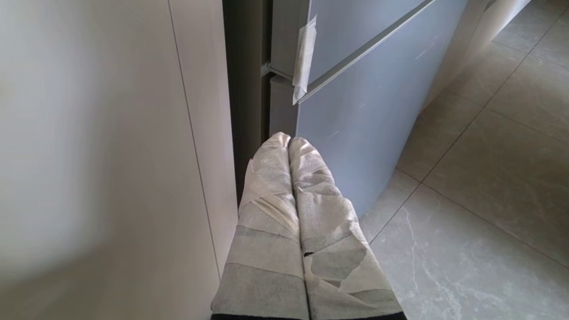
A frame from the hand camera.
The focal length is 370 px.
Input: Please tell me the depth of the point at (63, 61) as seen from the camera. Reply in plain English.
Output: 11.0 inches or so.
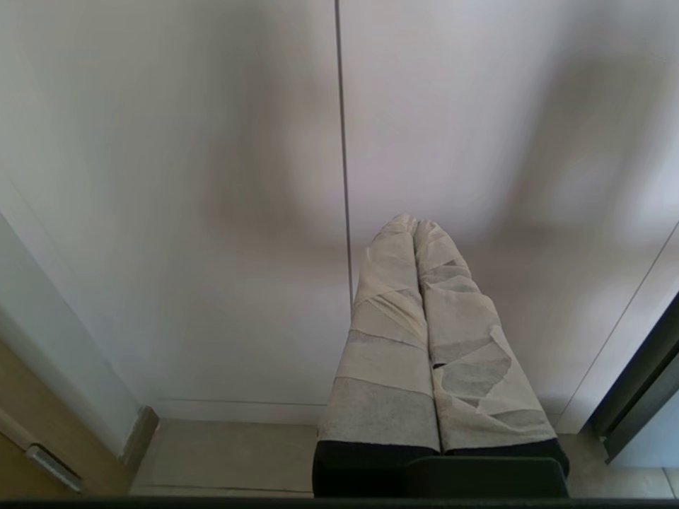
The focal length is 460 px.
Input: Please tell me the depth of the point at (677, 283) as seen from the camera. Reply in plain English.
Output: 26.9 inches or so.
